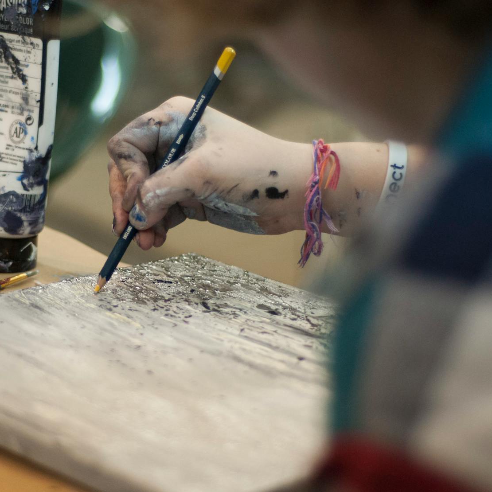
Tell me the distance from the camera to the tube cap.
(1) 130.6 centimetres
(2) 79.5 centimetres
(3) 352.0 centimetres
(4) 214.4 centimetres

2

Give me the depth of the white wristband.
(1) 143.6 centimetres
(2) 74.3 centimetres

2

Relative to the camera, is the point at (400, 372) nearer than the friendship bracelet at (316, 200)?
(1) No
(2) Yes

2

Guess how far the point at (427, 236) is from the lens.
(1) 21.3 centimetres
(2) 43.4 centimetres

2

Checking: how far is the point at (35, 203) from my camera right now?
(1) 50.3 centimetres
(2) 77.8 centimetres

2

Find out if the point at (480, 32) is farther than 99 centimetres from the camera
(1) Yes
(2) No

2

